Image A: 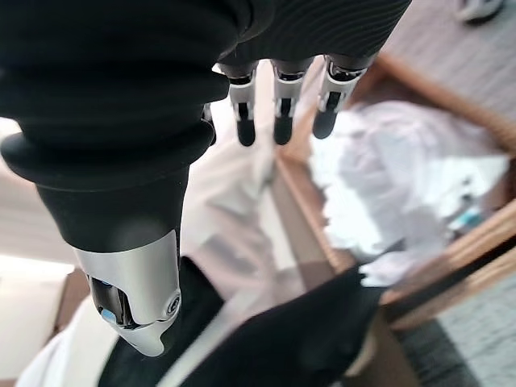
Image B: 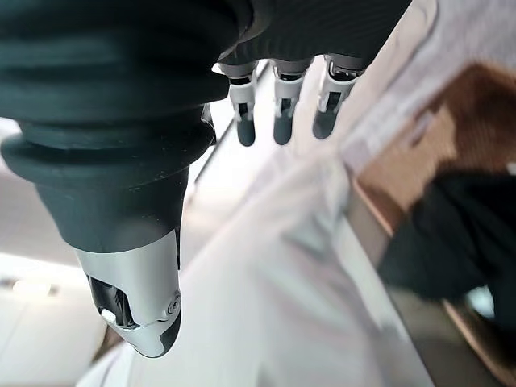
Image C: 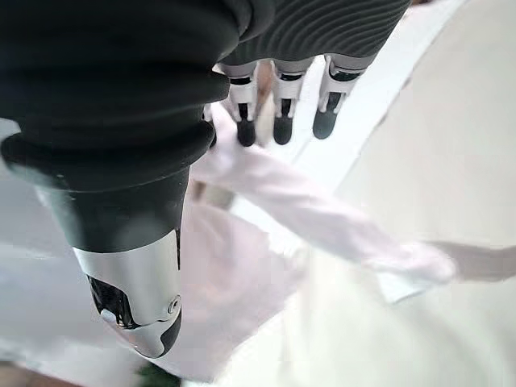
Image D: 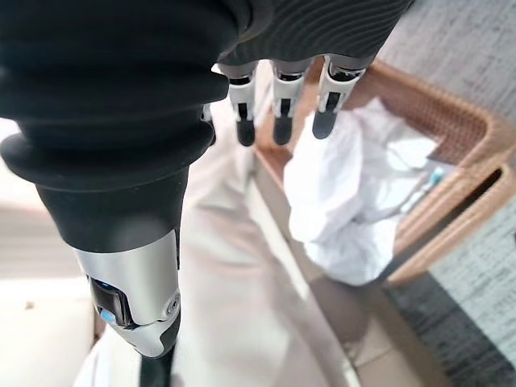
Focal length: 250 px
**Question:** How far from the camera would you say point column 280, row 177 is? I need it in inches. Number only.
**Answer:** 22.7

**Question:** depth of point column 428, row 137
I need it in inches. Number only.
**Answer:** 17.1

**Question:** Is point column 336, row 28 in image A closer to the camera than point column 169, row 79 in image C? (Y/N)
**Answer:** N

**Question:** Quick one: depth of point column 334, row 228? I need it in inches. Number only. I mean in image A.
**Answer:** 17.4

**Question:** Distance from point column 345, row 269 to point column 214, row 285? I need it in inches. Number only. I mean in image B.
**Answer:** 9.2

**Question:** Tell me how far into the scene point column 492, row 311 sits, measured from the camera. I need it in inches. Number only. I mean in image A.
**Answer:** 17.1

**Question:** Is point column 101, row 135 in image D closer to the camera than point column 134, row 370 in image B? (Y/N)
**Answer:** Y

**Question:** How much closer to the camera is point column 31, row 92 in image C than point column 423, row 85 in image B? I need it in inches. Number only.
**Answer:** 28.1

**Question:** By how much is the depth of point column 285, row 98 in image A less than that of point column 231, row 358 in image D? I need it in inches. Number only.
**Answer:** 8.3

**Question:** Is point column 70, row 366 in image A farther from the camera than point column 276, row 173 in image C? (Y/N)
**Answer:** Y

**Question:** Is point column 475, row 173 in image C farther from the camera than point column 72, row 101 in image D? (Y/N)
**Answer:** Y

